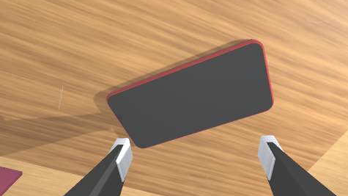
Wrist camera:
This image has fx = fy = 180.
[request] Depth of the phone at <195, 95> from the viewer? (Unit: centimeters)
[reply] 16.1 cm
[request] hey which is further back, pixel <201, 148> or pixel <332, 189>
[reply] pixel <332, 189>
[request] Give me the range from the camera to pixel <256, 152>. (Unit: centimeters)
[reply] 19.9 cm
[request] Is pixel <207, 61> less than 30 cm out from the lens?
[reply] yes
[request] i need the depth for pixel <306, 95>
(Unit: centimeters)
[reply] 16.1 cm
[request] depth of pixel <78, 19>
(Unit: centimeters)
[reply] 14.6 cm
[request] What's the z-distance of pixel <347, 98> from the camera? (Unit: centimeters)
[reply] 15.9 cm
